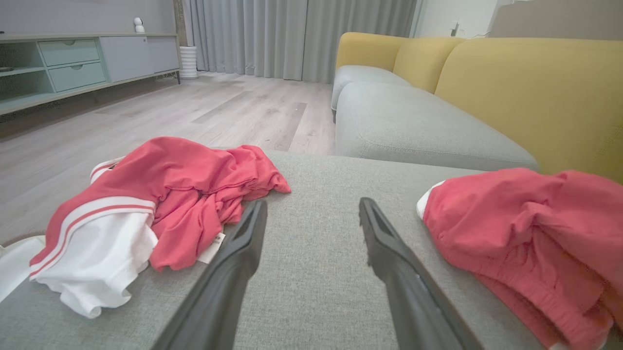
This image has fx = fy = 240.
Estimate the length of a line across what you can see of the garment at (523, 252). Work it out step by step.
Actual size ≈ 13.3 cm
Edges: (523, 169), (523, 321)
Apparent size = 321 − 169 = 152 px
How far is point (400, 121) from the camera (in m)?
0.760
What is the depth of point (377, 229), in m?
0.084
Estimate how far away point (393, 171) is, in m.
0.420
